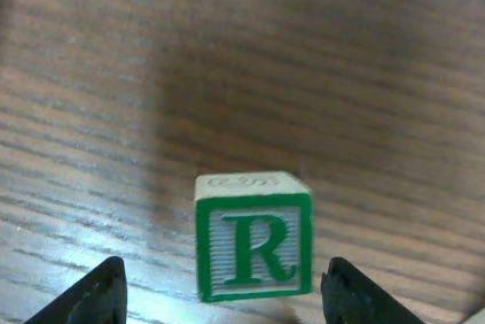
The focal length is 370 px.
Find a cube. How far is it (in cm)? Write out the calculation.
Position in the image: (251, 205)
Edge pixels: (197, 238), (311, 234)
Size in pixels = √((311 − 197)² + (238 − 234)²) = 114 px
Real size ≈ 2.9 cm
Depth = focal length × real size ÷ size in pixels = 370 × 2.9 ÷ 114 = 9.4 cm
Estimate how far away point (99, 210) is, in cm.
12.1
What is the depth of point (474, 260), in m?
0.13
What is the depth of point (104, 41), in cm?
11.6
